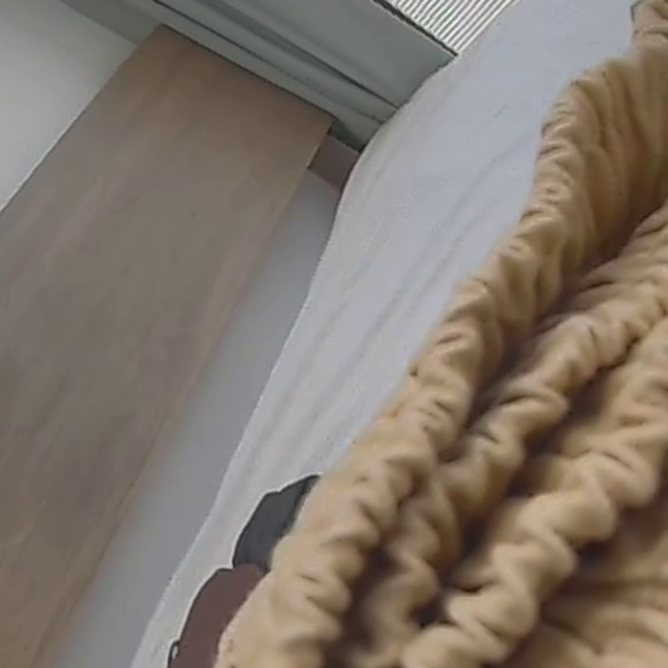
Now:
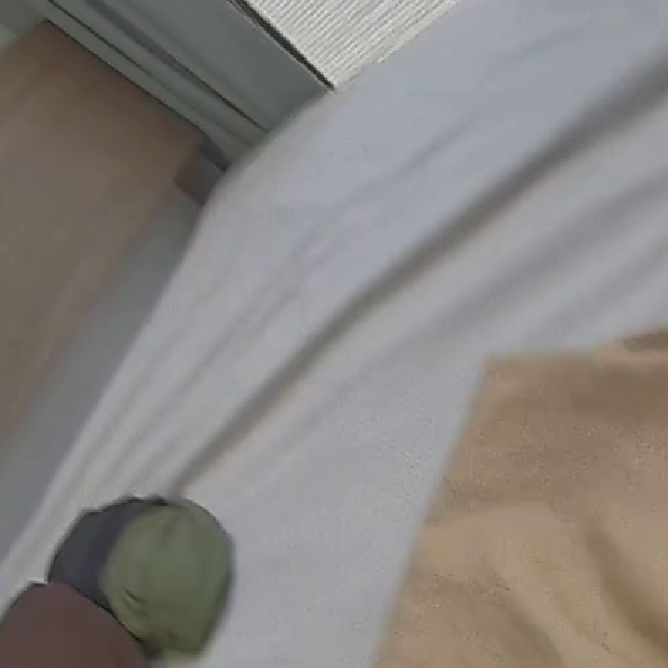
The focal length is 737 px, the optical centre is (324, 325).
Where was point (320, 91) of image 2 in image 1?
[445, 59]
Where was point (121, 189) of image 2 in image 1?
[259, 180]
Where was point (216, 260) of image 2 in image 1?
[365, 238]
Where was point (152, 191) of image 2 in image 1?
[290, 178]
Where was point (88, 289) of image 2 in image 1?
[239, 281]
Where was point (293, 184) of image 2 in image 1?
[433, 152]
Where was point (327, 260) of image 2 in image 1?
[484, 221]
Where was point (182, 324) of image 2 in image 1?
[339, 304]
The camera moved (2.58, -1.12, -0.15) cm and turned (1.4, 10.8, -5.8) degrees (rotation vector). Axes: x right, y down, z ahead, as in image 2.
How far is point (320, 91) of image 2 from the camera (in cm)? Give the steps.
In image 1: (445, 59)
Lens distortion: too large to triangulate
Depth by eye ≈ 130.7 cm
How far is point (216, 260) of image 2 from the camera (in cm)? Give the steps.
In image 1: (365, 238)
Lens distortion: small
Corrected for the turn = (365, 238) rotated by (-1.4, -10.8, 5.8) degrees = (234, 253)
Parallax in x = 234 − 216 = 18 px
Pixels from centre = 234 − 324 = -90 px
Depth = (focal length × move right − pixels from centre × move ahead) ÷ parallax = (737 × 2.58 − (-90) × (-0.15)) ÷ 18 = (1901.46 − 13.5) ÷ 18 = 1887.96 ÷ 18 = 104.9 cm
